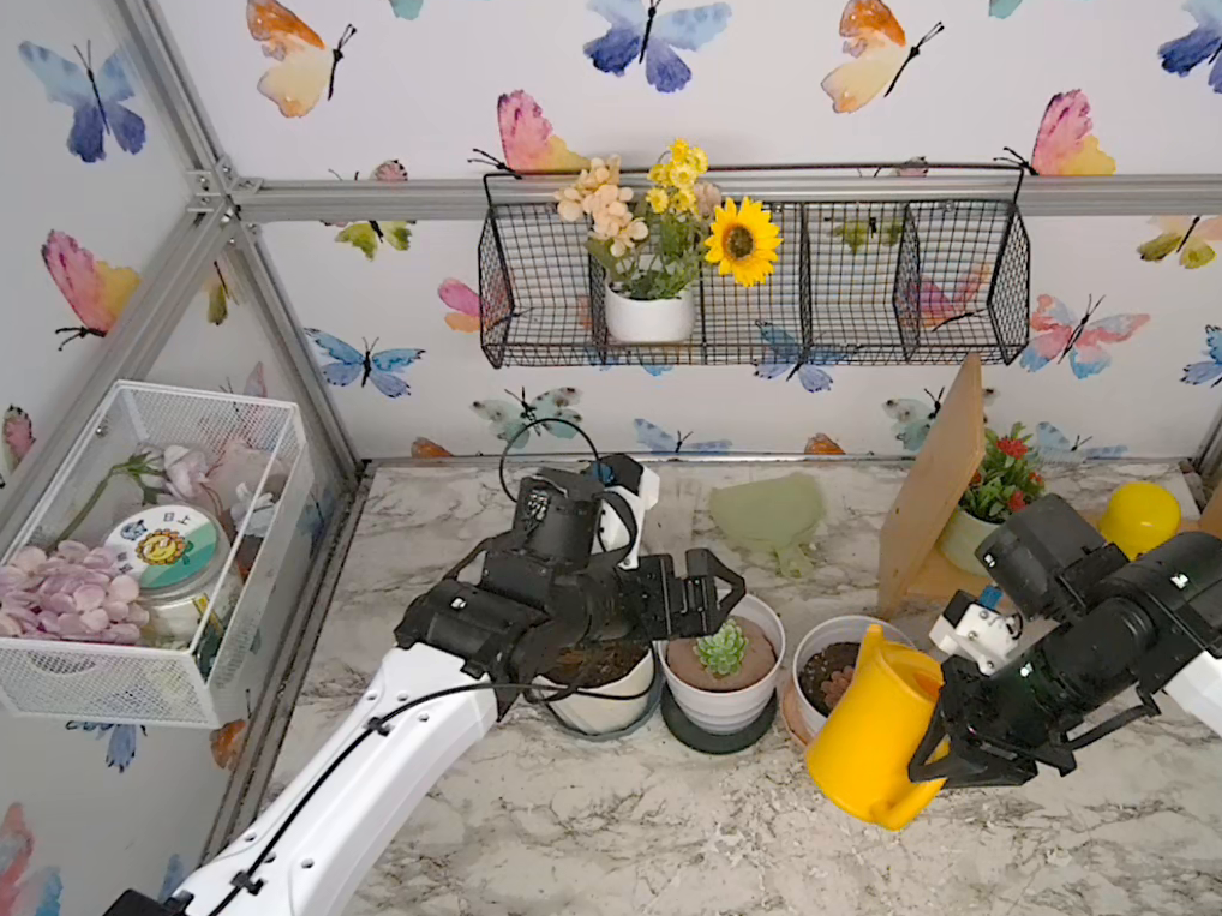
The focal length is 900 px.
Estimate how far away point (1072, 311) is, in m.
1.10
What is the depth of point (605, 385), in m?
1.18
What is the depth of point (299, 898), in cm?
42.5
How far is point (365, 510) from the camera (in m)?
1.19
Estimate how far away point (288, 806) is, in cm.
45.7
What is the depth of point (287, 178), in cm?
94.4
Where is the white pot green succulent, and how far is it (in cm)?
(726, 681), 92.1 cm
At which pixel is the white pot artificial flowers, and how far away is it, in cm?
(654, 223), 86.4 cm
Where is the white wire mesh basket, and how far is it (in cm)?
(145, 593), 64.3 cm
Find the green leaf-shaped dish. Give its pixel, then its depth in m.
(780, 515), 1.189 m
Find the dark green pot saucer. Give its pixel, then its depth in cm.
(702, 740), 95.9 cm
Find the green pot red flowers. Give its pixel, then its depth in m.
(1010, 473), 0.958 m
